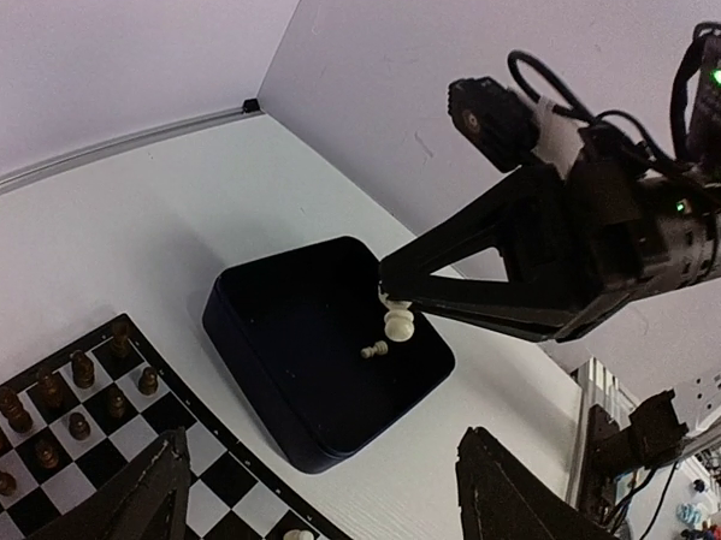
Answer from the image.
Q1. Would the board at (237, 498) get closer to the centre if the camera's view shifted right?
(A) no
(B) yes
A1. (A)

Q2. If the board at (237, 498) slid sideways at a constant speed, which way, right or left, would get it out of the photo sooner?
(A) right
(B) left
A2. (B)

